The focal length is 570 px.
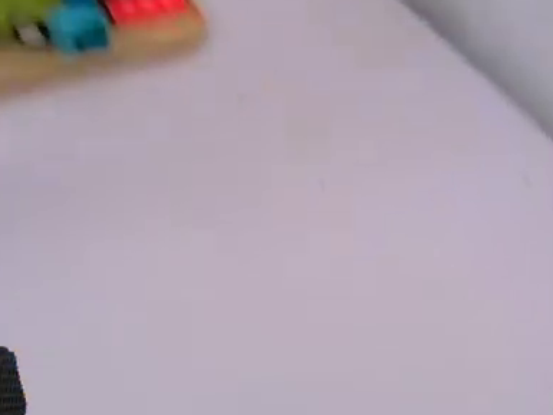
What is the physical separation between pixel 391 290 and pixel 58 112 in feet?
0.857

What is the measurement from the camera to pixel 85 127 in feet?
1.297

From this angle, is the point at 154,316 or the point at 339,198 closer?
the point at 154,316

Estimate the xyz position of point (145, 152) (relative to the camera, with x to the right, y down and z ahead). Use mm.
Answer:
(-89, -37, 384)

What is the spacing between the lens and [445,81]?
460 mm

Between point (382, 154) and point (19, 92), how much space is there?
0.269 m

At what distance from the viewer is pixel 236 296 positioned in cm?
32.3

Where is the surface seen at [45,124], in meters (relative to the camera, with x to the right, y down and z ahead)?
(-0.162, -0.059, 0.393)

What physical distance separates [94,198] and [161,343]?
10.9 centimetres

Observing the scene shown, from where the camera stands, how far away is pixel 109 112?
40.5 centimetres

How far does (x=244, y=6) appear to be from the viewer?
0.503 metres

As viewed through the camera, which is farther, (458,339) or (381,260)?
(381,260)

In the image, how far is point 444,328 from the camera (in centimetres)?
32.1

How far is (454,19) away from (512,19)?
0.068 metres

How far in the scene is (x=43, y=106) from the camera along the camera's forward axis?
1.326 ft

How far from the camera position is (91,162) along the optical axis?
37.5 centimetres

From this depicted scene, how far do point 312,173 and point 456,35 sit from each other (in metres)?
0.235

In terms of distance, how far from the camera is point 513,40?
455mm

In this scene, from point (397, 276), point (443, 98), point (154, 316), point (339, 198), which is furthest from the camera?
point (443, 98)

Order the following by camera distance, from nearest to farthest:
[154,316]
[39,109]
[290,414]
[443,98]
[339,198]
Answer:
[290,414] → [154,316] → [339,198] → [39,109] → [443,98]

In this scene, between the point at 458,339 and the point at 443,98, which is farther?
the point at 443,98

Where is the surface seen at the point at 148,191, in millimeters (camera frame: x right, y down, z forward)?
(-82, -11, 364)

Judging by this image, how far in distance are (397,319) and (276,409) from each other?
85mm
